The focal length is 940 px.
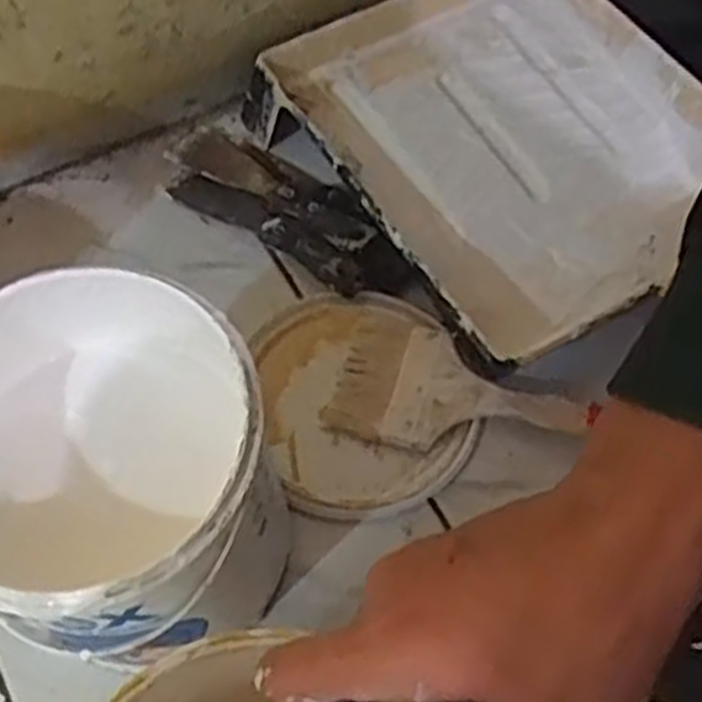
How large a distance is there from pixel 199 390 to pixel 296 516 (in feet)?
0.452

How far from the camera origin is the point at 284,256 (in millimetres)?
758

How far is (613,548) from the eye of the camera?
267 millimetres

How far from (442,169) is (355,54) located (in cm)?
13.2

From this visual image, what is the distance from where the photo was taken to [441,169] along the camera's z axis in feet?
2.562

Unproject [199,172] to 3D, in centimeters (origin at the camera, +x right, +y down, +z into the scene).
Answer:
(-12.9, -15.2, 80.3)

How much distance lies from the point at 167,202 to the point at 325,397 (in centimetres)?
23.8

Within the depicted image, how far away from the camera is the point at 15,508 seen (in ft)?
1.669

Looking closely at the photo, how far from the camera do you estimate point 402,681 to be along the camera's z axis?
27.4 cm

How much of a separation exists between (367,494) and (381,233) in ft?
0.650

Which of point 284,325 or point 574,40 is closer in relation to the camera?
point 284,325

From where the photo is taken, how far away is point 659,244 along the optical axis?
0.760m

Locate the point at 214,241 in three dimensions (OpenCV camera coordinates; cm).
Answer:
(-11.3, -9.0, 77.4)

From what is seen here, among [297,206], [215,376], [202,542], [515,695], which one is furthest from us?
[297,206]

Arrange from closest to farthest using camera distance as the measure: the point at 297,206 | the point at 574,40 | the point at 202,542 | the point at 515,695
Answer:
the point at 515,695
the point at 202,542
the point at 297,206
the point at 574,40

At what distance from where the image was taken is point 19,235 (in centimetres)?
77.6

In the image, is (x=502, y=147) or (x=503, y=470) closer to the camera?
(x=503, y=470)

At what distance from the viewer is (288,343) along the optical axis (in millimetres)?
719

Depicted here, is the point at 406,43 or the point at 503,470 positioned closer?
the point at 503,470

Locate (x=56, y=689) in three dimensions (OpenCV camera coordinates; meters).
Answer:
(-0.187, 0.214, 0.582)

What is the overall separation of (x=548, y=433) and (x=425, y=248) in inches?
7.35

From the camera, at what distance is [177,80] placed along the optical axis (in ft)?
2.663

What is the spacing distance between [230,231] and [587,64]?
0.345m
